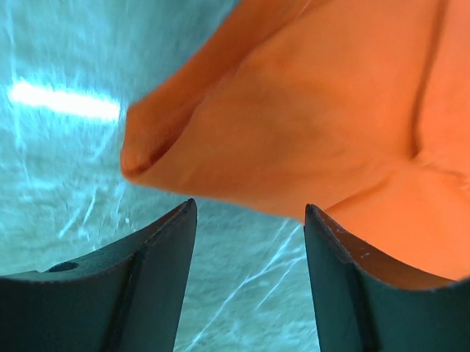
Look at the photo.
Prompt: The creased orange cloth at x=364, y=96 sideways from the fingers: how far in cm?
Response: The left-right offset of the creased orange cloth at x=364, y=96 with respect to the end effector is 6.5 centimeters right.

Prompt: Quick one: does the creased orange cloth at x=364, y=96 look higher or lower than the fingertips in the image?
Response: The creased orange cloth at x=364, y=96 is higher in the image.

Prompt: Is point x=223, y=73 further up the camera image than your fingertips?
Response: Yes.

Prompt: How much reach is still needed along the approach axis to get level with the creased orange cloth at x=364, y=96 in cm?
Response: Along where the gripper points, the separation between its tips and the creased orange cloth at x=364, y=96 is 7.6 centimeters.

